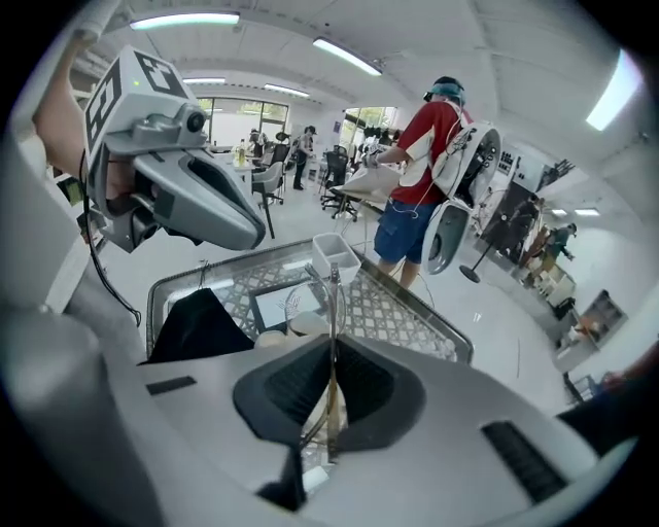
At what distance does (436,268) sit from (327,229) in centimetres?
159.9

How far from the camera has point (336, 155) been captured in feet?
8.044

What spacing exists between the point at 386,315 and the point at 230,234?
382 mm

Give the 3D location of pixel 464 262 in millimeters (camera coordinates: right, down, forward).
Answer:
(2388, 83, 2365)

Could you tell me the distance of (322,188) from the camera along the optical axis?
360.1 centimetres

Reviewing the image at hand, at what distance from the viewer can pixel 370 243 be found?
6.771ft

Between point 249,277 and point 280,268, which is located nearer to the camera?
point 249,277

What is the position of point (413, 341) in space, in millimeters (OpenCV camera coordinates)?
(187, 199, 322)

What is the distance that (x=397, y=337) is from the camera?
32.7 centimetres

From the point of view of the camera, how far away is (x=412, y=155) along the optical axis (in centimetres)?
65.9

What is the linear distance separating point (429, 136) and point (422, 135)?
37 millimetres

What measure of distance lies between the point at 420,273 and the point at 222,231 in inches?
80.05

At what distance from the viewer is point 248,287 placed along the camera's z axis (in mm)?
348

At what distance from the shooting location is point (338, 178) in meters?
2.600

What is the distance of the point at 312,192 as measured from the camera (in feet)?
11.498

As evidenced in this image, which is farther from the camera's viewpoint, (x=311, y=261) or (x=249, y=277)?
(x=311, y=261)

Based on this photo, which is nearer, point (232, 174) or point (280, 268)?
point (232, 174)

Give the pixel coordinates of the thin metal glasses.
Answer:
[332, 304]
